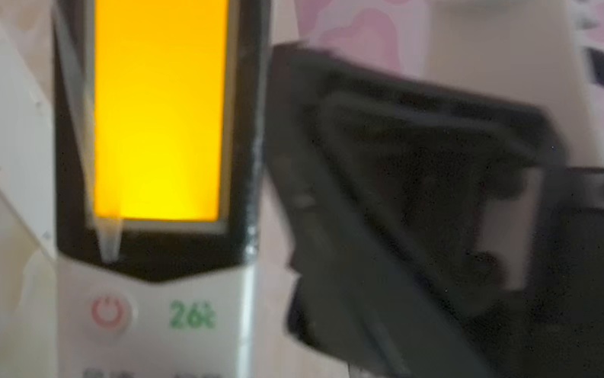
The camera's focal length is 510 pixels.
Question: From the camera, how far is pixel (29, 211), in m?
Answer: Around 0.127 m

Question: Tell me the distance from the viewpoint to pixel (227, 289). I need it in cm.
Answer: Around 7.0 cm

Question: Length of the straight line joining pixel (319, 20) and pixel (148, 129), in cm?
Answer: Around 50.0 cm

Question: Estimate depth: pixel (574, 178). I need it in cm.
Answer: Around 14.9 cm

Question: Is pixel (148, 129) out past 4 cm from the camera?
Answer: Yes

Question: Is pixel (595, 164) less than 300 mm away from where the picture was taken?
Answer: Yes

